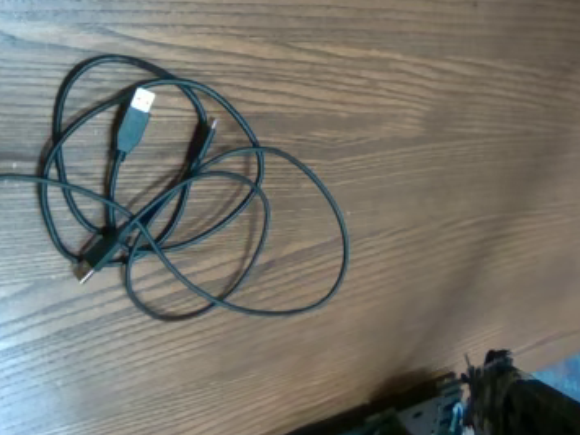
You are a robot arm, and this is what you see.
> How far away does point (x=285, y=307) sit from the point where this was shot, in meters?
Approx. 0.48 meters.
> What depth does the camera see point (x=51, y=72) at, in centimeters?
Approx. 30 centimeters.
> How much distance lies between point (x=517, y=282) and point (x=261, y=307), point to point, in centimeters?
Approx. 39 centimeters.
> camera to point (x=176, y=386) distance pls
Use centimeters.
Approx. 43 centimeters.
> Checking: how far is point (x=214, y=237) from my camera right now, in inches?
Approx. 16 inches.
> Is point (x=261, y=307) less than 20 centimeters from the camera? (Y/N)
N.
